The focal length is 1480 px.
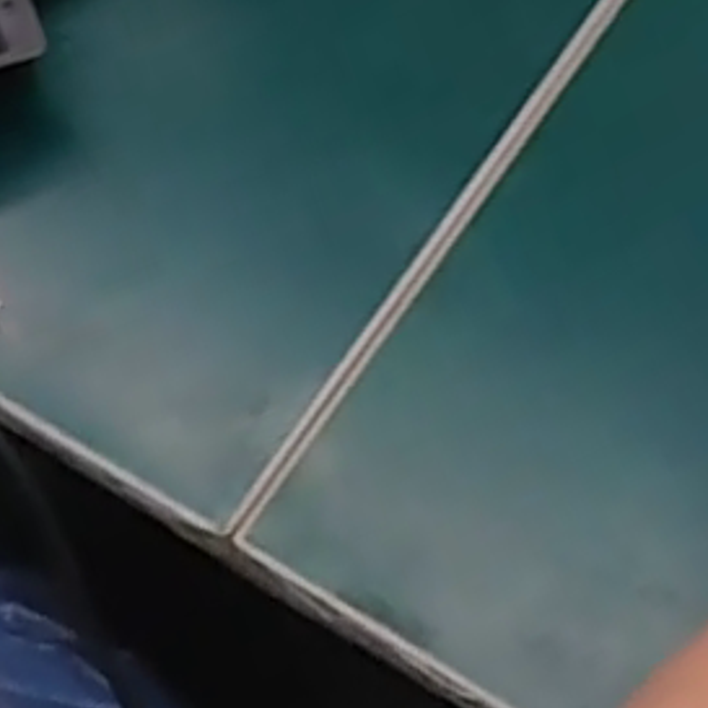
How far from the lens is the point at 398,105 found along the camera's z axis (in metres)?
0.46

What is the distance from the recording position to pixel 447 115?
46.0cm

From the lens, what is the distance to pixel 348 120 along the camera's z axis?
0.47m

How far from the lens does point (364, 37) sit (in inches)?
18.00

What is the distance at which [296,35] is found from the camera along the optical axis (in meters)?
0.46

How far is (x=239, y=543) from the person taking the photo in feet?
1.18

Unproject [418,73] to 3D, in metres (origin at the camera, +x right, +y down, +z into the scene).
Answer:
(0.020, -0.087, 0.458)

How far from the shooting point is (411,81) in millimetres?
459

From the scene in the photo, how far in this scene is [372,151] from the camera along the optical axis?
46.6 cm

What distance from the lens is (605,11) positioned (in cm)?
43.2
